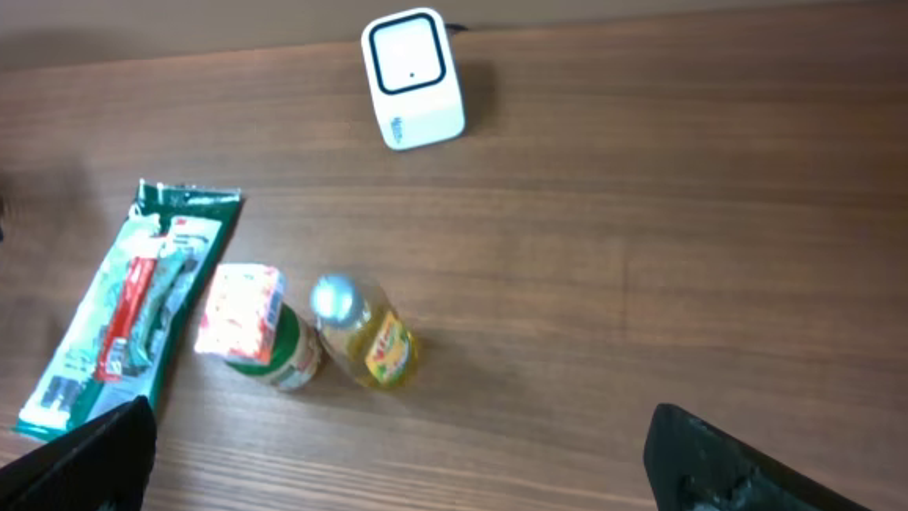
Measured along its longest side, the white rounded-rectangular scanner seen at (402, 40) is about 142 mm.
